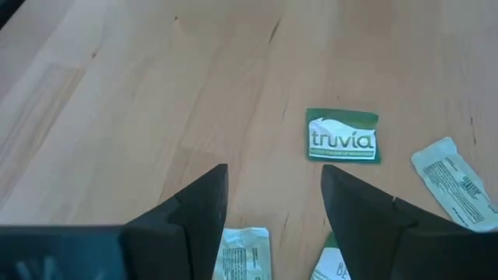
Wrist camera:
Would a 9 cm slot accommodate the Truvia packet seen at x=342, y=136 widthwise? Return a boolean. True
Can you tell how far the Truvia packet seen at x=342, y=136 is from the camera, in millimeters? 179 mm
